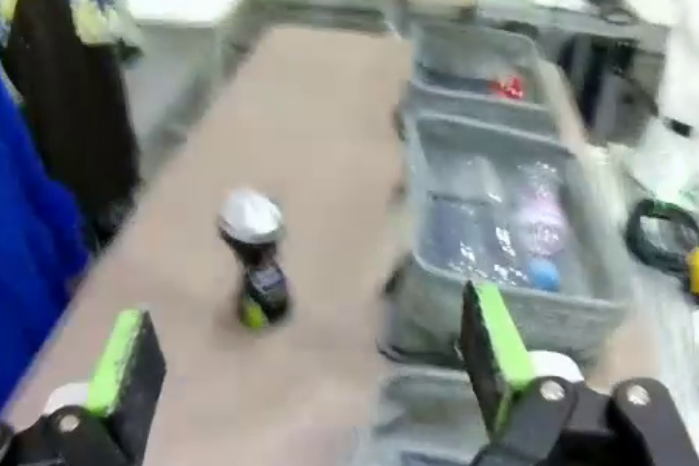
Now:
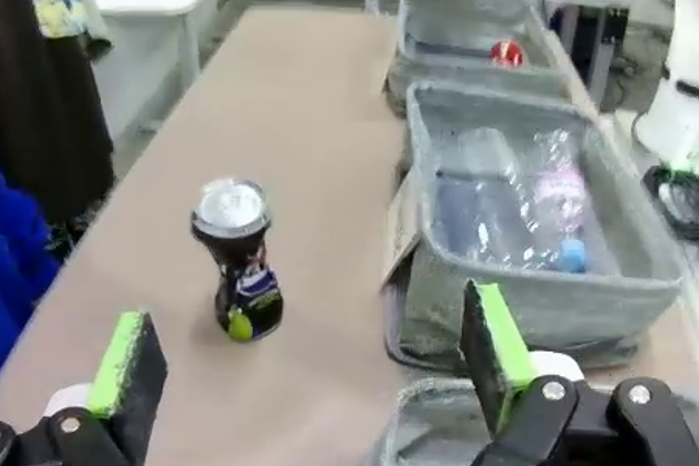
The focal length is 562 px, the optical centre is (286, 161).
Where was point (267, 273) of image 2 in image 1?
[280, 275]
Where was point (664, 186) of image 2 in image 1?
[644, 218]
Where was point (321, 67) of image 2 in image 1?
[337, 88]
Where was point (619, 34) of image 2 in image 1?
[626, 65]
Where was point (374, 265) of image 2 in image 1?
[373, 271]
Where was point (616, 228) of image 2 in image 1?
[588, 254]
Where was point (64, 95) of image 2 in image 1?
[96, 96]
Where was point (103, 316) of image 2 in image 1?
[135, 302]
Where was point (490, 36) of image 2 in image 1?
[494, 68]
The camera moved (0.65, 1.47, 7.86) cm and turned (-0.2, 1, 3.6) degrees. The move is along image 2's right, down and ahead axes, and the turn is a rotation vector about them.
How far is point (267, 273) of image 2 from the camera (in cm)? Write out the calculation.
Match in image 1: (280, 275)
Lens distortion: small
Corrected for the turn = (280, 275) rotated by (0.2, -1, -3.6) degrees = (277, 273)
Parallax in x = 277 - 267 = 10 px
Pixels from centre = 277 - 286 = -9 px
Depth = (focal length · move right - pixels from centre · move ahead) / parallax = (562 · 0.65 - (-9) · 7.86) / 10 = (365.3 - (-70.74)) / 10 = 436.04 / 10 = 43.6 cm
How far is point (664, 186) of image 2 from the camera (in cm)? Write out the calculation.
Match in image 1: (644, 218)
Lens distortion: too large to triangulate
Depth ≈ 75.1 cm
